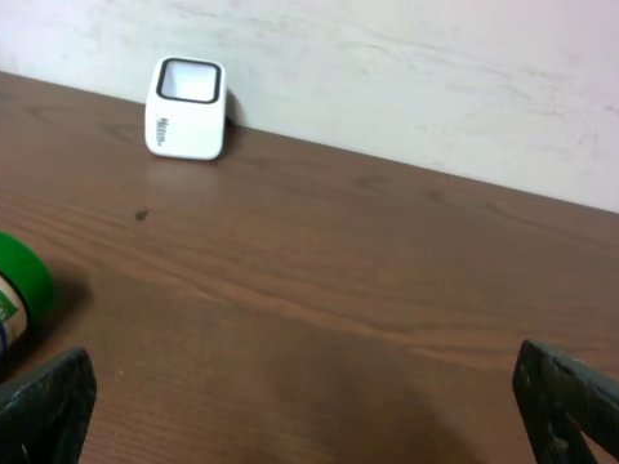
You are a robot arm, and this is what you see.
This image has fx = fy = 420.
Is pixel column 455, row 342 set back farther from the camera than pixel column 534, row 23? Return a boolean. -> False
Is pixel column 270, row 324 set back farther from the camera than pixel column 344, row 101? Return a boolean. -> False
Is pixel column 579, row 183 set back farther from the camera than pixel column 583, row 61? Return a boolean. -> True
At what distance from the camera does pixel column 426, row 141 appear? (Unit: mm) -> About 590 mm.
